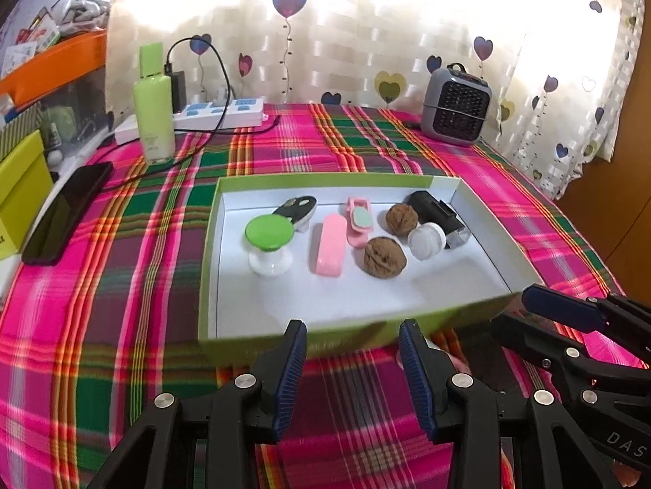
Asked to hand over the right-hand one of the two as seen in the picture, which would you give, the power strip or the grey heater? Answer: the grey heater
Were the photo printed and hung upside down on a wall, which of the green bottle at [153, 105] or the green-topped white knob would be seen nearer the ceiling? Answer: the green-topped white knob
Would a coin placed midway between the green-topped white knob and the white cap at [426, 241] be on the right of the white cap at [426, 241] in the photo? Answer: no
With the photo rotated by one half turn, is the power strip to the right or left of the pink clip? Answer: right
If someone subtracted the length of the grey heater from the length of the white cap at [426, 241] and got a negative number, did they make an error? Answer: no
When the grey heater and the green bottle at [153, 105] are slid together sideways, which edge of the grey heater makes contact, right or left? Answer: left
